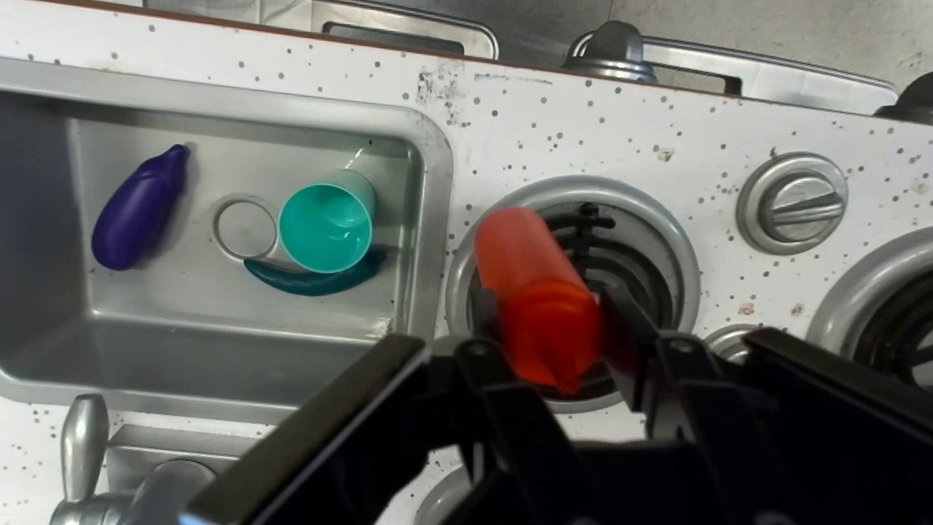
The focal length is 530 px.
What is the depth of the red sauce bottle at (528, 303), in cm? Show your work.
Actual size ≈ 2.8 cm
Endpoints: (498, 314), (584, 284)
Size in the image = √((584 − 498)² + (314 − 284)²) = 91 px
Depth = focal length × actual size ÷ size in the image = 530 × 2.8 ÷ 91 = 16.3 cm
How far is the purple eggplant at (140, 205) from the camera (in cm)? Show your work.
Actual size ≈ 8.1 cm
Endpoints: (111, 269), (166, 150)
Size in the image = √((166 − 111)² + (269 − 150)²) = 131 px
Depth = focal length × actual size ÷ size in the image = 530 × 8.1 ÷ 131 = 32.8 cm
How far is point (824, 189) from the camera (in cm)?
25.6
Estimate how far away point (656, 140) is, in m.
0.260
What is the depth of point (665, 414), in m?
0.095
